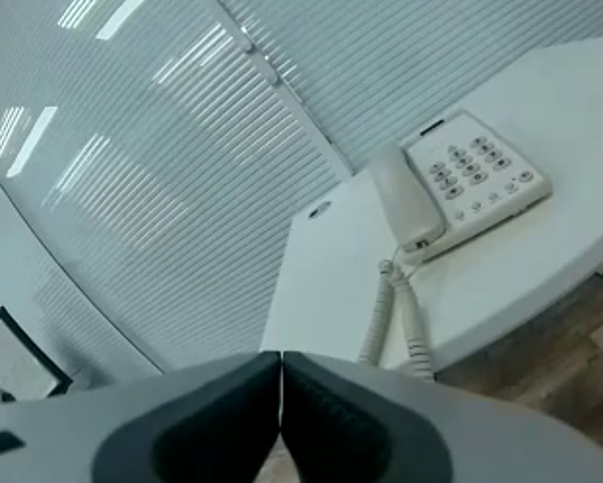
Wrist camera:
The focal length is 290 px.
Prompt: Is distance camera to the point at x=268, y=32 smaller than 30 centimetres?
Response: No

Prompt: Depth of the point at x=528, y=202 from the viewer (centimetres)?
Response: 24.1 centimetres

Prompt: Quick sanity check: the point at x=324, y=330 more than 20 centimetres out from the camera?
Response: Yes

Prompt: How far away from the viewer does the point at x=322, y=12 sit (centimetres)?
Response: 60.4 centimetres

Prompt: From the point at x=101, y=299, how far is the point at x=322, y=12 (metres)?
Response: 1.305 metres

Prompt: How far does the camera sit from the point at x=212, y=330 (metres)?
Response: 1.082 metres

